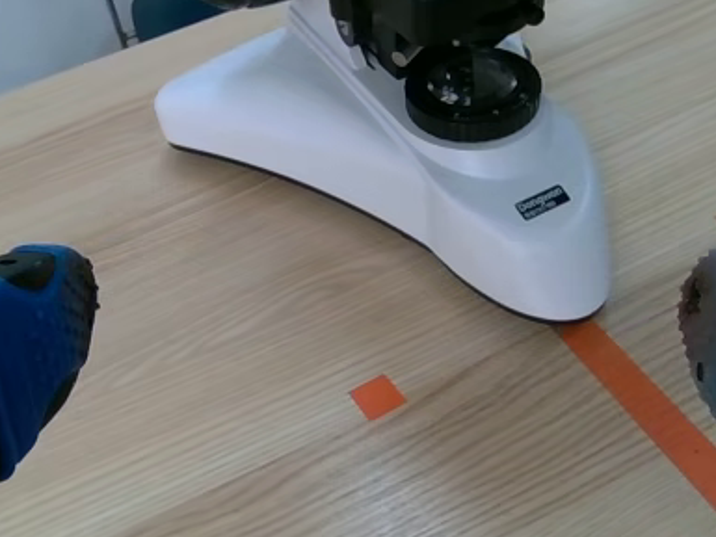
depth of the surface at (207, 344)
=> 37.0 centimetres
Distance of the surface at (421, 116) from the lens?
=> 34.4 centimetres
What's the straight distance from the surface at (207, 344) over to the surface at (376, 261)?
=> 10.0 centimetres
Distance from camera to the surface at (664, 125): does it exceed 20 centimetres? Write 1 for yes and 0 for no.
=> 1
